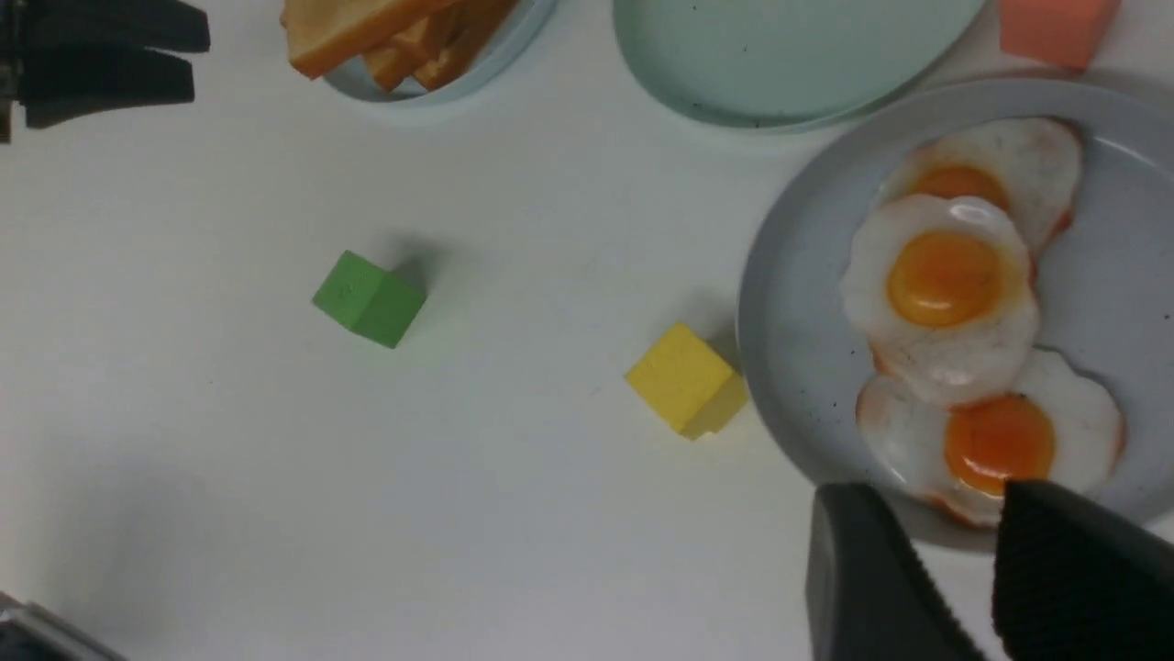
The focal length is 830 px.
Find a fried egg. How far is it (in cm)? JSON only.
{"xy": [935, 285], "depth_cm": 32.3}
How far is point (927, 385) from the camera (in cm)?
32.2
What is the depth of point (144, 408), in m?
0.54
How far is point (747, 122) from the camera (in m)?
0.40
